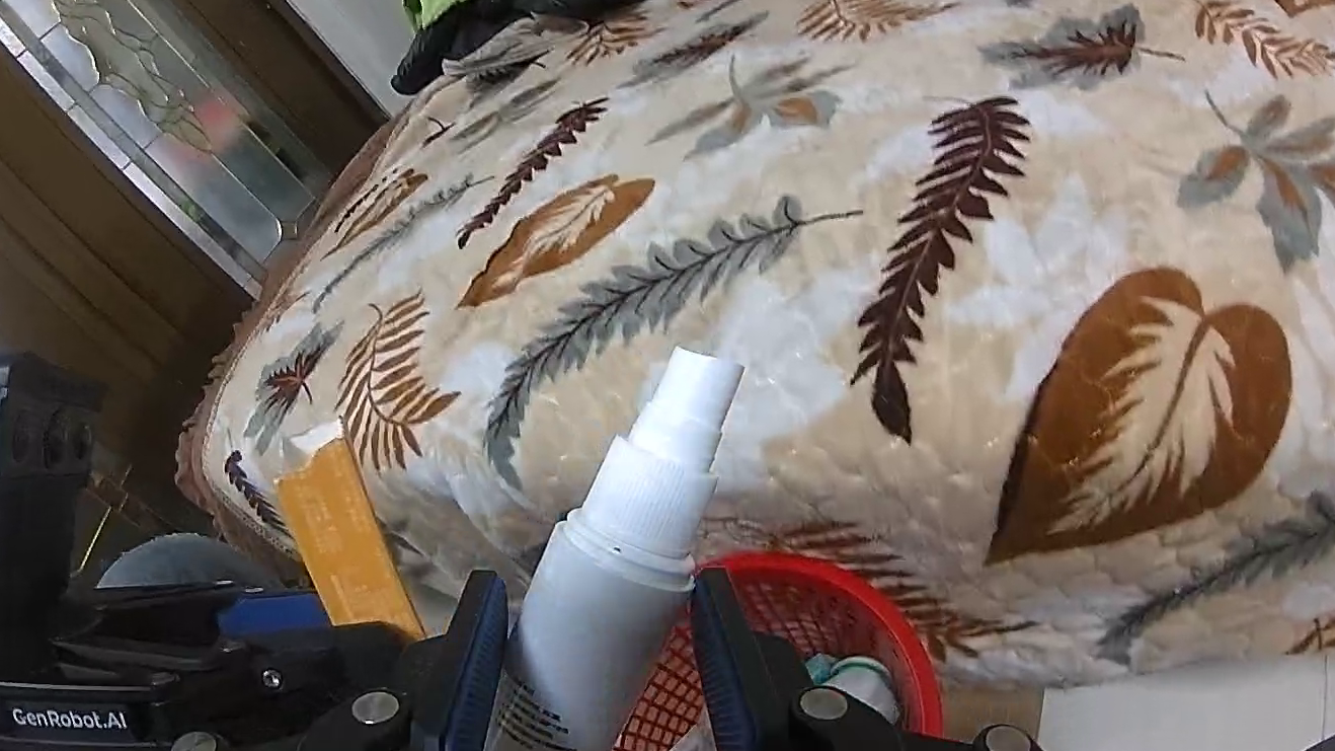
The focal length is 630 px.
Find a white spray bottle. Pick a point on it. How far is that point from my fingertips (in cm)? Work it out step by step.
Where the fingertips would meet: at (606, 597), depth ~ 12.9 cm
White spray bottle: at (594, 613), depth ~ 10.8 cm
Ahead = object depth - fingertip depth = 10.8 - 12.9 = -2.1 cm
Right of the fingertips ~ -0.2 cm
Down from the fingertips ~ -0.3 cm
Total distance = sqrt(ahead**2 + right**2 + down**2) = sqrt((-2.1)**2 + (-0.2)**2 + (-0.3)**2) = 2.1 cm
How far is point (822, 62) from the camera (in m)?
0.42
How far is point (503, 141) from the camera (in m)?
0.62
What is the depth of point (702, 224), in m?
0.34
